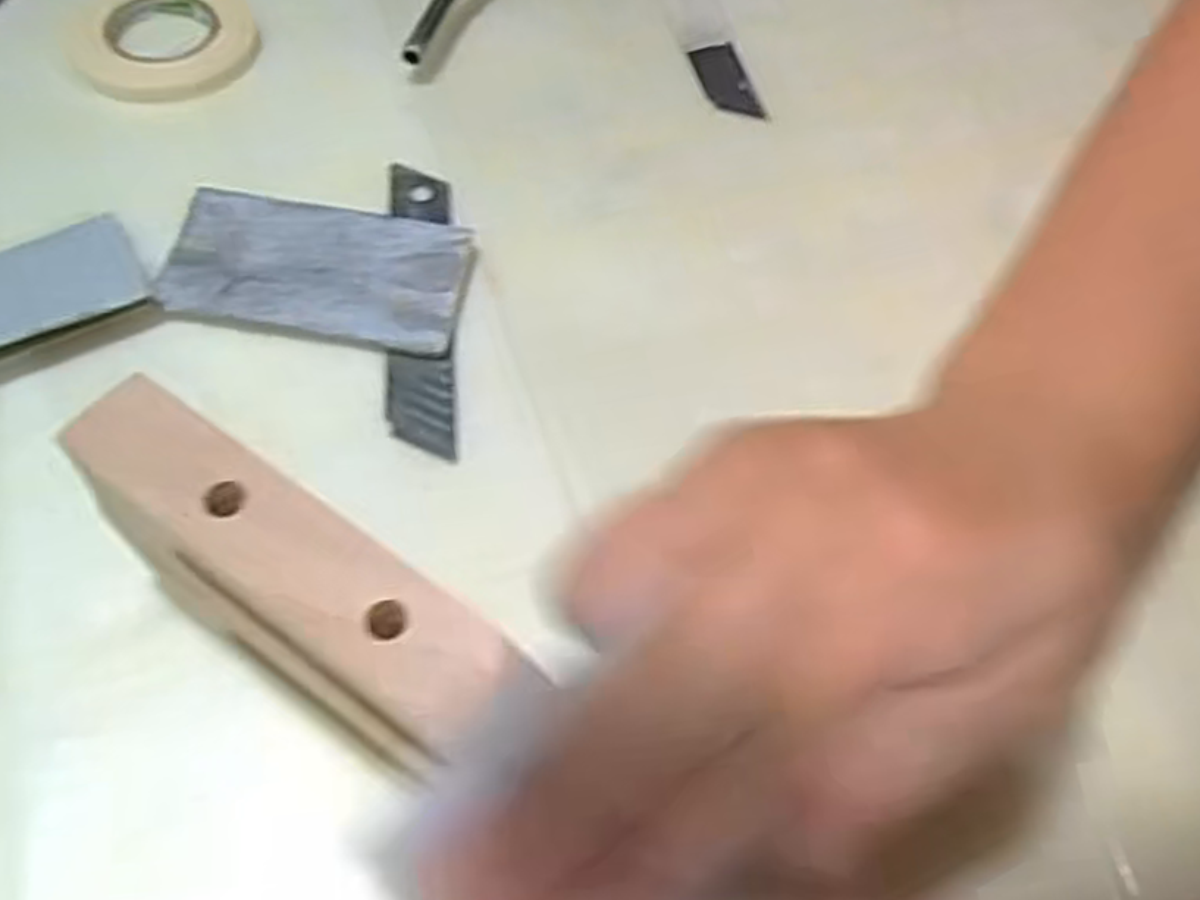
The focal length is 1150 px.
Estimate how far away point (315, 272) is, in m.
0.31
